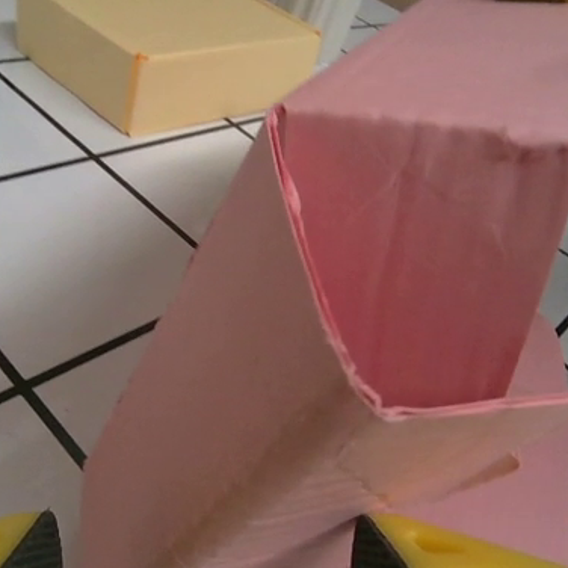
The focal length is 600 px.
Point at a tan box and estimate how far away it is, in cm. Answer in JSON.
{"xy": [162, 52], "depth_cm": 28.9}
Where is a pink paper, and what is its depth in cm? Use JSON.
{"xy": [319, 381], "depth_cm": 6.4}
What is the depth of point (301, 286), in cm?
6.9
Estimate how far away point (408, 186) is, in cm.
7.6
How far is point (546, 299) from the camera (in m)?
0.296
